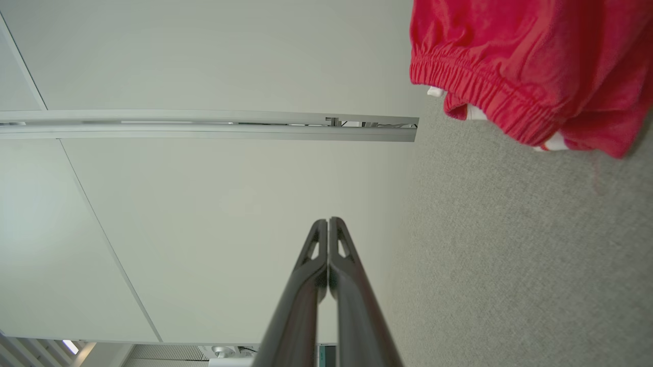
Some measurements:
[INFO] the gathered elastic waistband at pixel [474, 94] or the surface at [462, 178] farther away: The surface at [462, 178]
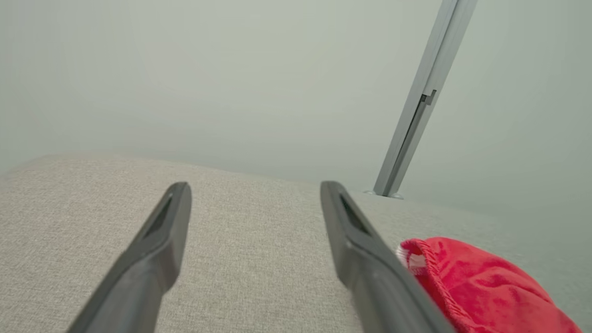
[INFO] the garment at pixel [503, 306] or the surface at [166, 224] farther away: The garment at pixel [503, 306]
